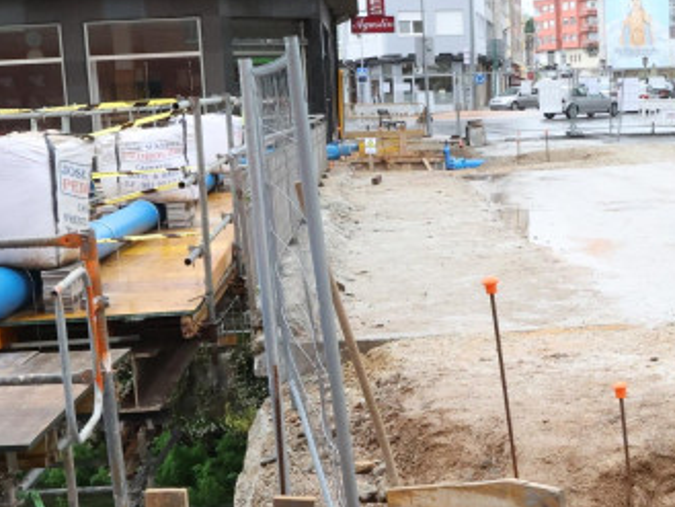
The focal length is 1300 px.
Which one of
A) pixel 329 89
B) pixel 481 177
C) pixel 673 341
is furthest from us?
pixel 329 89

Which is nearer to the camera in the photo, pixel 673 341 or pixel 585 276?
pixel 673 341

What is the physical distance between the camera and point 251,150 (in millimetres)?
6862

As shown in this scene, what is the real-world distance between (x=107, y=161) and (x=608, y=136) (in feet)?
109

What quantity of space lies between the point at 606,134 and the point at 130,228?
35.9 meters

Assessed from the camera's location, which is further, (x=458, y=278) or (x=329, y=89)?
(x=329, y=89)

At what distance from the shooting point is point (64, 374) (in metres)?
5.84

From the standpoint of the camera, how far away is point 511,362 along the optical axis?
1098 cm

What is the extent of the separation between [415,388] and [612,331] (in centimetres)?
244

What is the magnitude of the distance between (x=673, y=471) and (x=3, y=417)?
13.3 feet

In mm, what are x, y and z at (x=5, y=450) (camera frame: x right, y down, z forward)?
(-1594, 960, 6498)

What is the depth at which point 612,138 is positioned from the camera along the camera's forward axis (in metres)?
45.3

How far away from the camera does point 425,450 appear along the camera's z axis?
29.9 ft

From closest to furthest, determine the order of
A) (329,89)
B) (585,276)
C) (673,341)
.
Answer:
(673,341) < (585,276) < (329,89)

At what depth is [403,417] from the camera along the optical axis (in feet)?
32.1

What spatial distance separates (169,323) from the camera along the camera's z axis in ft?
31.7

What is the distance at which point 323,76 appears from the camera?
36.1 meters

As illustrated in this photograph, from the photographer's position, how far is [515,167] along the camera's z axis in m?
34.3

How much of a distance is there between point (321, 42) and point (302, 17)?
13.5 feet

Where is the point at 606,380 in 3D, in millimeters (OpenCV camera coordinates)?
(2112, 999, 10054)

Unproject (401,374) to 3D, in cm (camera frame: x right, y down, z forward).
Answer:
(54, 103, 1103)

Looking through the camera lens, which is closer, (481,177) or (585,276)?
(585,276)

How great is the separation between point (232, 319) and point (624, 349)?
399cm
